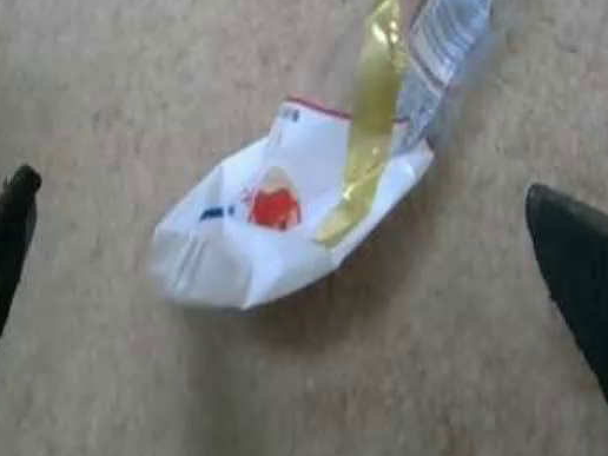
| measured depth of the spot at pixel x=502, y=244 | 6 in |
| the spot at pixel x=304, y=239 camera range | 5 in |
| farther from camera (the crumpled white wrapper seen at x=316, y=177 vs the spot at pixel x=5, y=390) | the spot at pixel x=5, y=390 |
| the spot at pixel x=359, y=272 range from camera | 6 in |
| the spot at pixel x=52, y=301 camera depth | 7 in |
